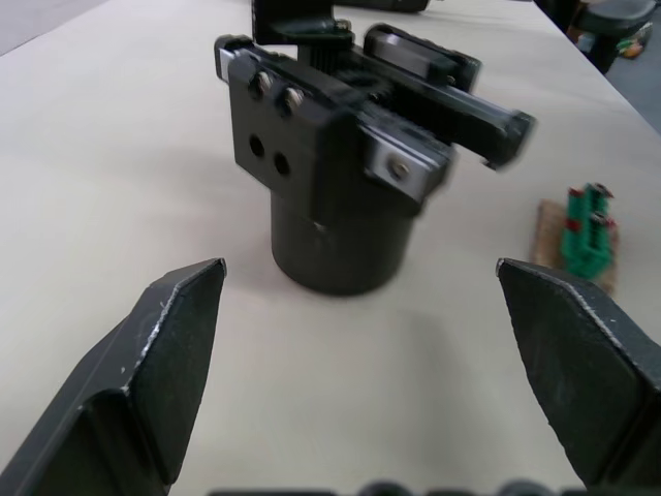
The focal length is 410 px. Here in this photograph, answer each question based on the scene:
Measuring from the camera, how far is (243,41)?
0.100 meters

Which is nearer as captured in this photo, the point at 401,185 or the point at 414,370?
the point at 401,185

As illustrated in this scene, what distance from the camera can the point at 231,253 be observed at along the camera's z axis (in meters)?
0.142

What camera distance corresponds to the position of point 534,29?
0.391 meters

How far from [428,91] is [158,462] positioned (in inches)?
3.64

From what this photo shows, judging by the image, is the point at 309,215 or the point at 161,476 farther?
the point at 309,215

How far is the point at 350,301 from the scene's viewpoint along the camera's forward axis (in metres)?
0.132

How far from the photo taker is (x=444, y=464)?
3.72 inches

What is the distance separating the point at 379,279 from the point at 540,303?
0.056m

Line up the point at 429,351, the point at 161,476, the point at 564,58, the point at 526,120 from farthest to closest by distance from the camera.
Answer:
1. the point at 564,58
2. the point at 429,351
3. the point at 526,120
4. the point at 161,476

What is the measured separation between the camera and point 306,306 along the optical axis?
5.05 inches

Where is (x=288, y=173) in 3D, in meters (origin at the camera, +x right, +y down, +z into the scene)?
(-0.010, -0.017, 0.097)

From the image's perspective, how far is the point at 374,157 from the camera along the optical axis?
86 mm

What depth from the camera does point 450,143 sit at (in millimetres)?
96

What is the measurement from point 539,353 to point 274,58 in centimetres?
8.7

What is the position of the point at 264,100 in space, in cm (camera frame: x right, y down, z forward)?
(-1.4, -3.2, 9.1)

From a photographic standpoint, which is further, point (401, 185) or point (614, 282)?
point (614, 282)

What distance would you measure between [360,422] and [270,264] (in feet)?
0.201

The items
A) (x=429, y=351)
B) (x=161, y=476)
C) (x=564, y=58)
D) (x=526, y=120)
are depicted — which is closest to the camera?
(x=161, y=476)

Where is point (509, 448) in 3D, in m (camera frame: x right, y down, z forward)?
(0.043, 0.049, 0.096)

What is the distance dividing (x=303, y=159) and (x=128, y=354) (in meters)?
0.051

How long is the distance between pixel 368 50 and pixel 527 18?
410mm

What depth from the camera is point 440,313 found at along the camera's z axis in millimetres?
130
